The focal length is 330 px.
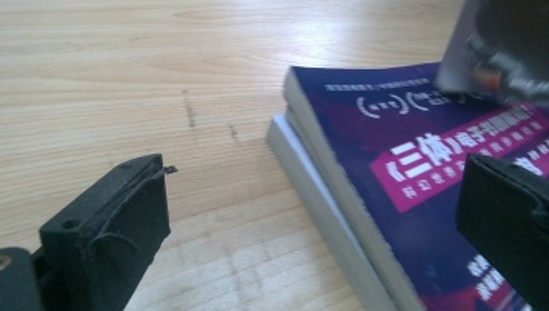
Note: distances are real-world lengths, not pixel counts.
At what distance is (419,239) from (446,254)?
0.011 meters

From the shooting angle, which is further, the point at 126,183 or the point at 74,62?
the point at 74,62

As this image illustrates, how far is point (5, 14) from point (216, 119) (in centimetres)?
15.6

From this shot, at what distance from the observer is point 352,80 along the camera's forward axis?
173 mm

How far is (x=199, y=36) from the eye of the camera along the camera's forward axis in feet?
0.763

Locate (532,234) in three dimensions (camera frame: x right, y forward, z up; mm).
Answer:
(53, 68, -16)

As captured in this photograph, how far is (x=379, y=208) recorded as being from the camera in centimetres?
13.0

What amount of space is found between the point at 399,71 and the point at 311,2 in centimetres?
13.8

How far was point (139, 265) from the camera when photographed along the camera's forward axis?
0.257 ft

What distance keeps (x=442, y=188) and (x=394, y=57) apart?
151 mm

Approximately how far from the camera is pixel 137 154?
6.55 inches

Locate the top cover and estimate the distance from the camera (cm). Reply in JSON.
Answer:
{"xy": [442, 156], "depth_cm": 15.6}

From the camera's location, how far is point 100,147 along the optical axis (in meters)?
0.165

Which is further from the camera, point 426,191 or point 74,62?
point 74,62

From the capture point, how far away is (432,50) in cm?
28.0

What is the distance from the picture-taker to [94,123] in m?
0.173

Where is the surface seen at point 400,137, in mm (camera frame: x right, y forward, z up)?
(60, 157, 8)

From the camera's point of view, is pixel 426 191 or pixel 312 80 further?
pixel 312 80
